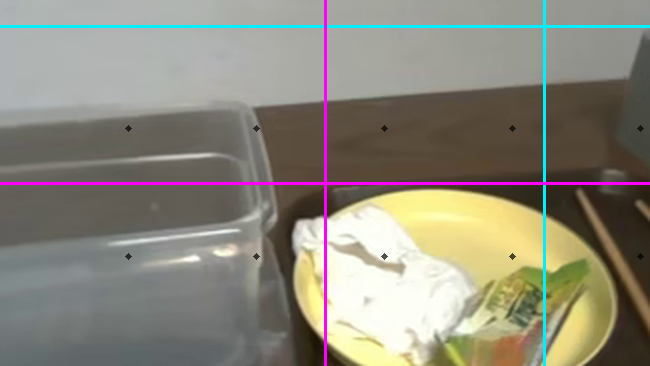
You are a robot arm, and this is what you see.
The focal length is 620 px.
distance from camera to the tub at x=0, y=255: 38 cm.
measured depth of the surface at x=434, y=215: 43 cm.
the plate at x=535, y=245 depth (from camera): 39 cm.
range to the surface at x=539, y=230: 40 cm.
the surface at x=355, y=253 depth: 36 cm.
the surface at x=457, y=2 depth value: 61 cm.
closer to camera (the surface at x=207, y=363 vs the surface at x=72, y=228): The surface at x=207, y=363.
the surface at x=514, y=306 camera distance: 33 cm.
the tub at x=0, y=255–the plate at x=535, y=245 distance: 33 cm.
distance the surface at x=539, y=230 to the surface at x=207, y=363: 22 cm.
